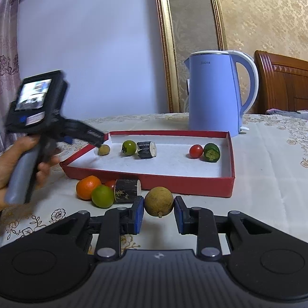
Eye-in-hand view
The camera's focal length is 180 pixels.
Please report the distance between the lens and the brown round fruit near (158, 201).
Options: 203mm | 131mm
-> 131mm
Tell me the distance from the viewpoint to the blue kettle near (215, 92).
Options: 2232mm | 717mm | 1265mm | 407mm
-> 407mm
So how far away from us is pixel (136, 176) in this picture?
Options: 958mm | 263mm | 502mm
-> 263mm
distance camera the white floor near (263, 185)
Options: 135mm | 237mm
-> 237mm
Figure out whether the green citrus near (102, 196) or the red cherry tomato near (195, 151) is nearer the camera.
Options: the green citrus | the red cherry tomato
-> the green citrus
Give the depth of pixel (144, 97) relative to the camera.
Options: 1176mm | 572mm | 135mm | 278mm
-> 1176mm
